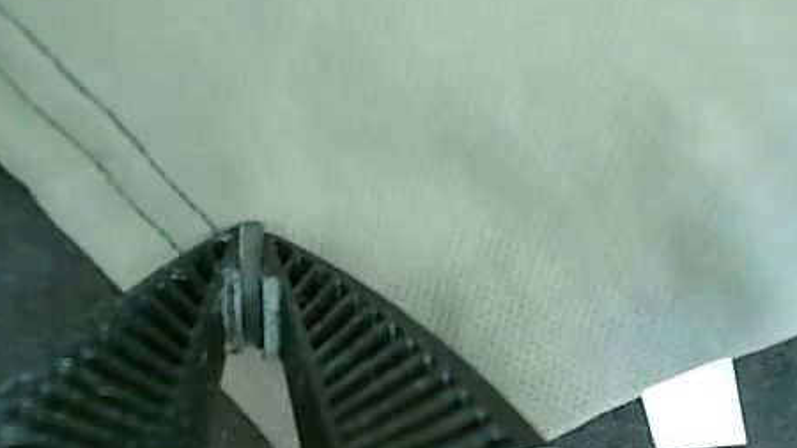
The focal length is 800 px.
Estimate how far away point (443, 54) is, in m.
0.144
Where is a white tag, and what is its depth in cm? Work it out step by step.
Position in the image: (695, 406)
Edges: (646, 417), (738, 401)
Span in the image = sqrt((738 - 646)**2 + (417 - 401)**2) = 93 px
True span ~ 1.9 cm
Distance = focal length * true span / span in the image = 800 * 1.9 / 93 = 16.3 cm
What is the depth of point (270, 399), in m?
0.153
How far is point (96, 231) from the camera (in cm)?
14.6
